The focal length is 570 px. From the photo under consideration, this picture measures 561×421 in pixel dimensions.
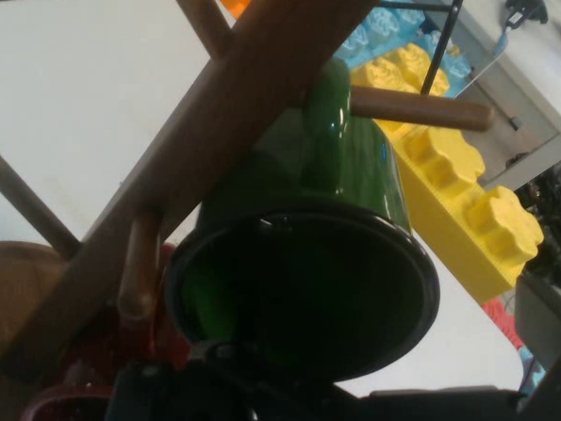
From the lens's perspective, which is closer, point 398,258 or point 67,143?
point 398,258

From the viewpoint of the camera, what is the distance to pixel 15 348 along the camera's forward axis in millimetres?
275

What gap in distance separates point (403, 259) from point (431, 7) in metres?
0.81

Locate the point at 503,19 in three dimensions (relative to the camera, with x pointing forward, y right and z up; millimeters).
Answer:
(1188, 464, 398)

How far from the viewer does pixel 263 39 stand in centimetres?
16.2

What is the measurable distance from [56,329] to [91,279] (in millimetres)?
42

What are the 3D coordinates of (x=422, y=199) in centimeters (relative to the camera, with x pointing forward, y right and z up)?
(84.8, 21.2, 1.7)

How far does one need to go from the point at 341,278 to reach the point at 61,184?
0.865 feet

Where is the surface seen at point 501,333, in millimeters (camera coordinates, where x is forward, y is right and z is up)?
(619, 238, -133)

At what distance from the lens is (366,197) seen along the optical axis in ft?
0.58

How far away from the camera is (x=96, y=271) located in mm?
235

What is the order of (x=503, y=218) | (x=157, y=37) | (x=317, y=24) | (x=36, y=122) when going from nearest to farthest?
(x=317, y=24) < (x=36, y=122) < (x=157, y=37) < (x=503, y=218)

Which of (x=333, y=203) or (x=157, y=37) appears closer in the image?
(x=333, y=203)

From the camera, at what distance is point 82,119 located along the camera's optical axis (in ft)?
1.47

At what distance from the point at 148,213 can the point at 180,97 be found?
0.34m

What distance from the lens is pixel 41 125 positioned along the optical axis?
42.3cm

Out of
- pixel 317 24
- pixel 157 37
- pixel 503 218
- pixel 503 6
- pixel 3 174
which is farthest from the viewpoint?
pixel 503 6

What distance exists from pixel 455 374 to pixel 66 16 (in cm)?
47.9

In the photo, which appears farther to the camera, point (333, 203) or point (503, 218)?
point (503, 218)

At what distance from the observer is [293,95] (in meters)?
0.17

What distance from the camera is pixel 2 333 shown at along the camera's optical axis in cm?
29.6

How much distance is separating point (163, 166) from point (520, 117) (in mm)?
1090

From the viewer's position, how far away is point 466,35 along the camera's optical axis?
1.09 m
